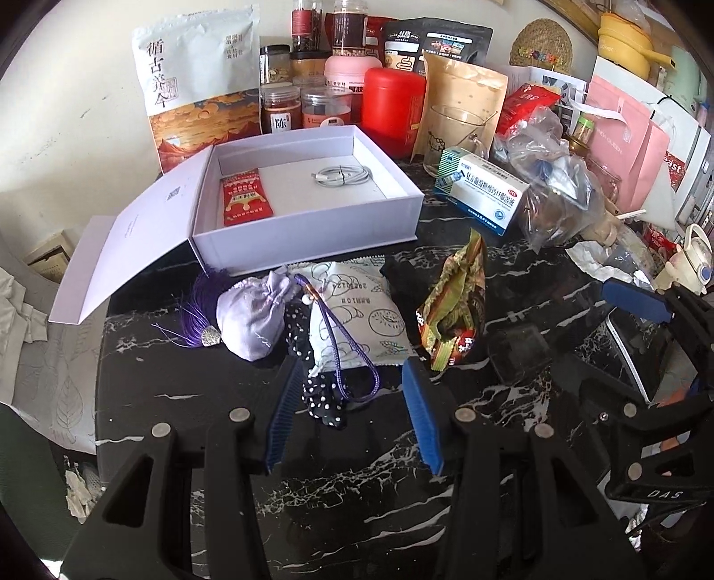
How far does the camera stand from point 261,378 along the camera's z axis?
19.6 cm

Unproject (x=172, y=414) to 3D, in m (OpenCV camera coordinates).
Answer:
(-0.144, 0.101, 0.166)

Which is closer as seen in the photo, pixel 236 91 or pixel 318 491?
pixel 318 491

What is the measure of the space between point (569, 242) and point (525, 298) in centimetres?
19.6

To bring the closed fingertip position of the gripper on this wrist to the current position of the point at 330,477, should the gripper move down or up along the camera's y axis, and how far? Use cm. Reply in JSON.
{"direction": "down", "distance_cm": 9.4}

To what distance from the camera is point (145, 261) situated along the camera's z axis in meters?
0.206

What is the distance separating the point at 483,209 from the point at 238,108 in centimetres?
37.6

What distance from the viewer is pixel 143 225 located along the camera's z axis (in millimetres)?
252

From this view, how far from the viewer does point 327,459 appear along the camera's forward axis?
0.162 m

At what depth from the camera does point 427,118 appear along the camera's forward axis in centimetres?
34.1

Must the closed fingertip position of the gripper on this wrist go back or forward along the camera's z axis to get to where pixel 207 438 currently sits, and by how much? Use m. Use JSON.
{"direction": "back", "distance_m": 0.069}

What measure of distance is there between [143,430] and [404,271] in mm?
284

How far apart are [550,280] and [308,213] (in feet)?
0.976

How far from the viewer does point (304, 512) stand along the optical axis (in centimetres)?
13.5

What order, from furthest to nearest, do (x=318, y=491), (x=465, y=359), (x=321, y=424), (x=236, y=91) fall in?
(x=236, y=91)
(x=465, y=359)
(x=321, y=424)
(x=318, y=491)

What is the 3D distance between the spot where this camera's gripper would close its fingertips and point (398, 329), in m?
0.068

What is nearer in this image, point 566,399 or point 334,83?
point 566,399

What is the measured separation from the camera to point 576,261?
30.4 centimetres

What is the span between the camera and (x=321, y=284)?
193 millimetres

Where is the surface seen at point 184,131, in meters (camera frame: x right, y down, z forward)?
(-0.250, -0.231, 0.301)

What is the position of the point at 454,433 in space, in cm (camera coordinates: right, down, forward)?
(3.1, 4.4, 7.1)

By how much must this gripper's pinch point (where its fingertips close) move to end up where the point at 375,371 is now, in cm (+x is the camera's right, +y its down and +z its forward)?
(1.5, 2.1, 4.5)

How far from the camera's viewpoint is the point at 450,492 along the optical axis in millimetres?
146

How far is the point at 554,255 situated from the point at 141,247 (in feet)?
1.689

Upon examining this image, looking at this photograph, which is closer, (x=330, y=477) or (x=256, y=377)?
(x=330, y=477)

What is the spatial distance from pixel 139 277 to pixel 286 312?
20.3 cm

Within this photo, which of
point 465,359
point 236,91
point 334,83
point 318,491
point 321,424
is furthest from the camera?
point 334,83
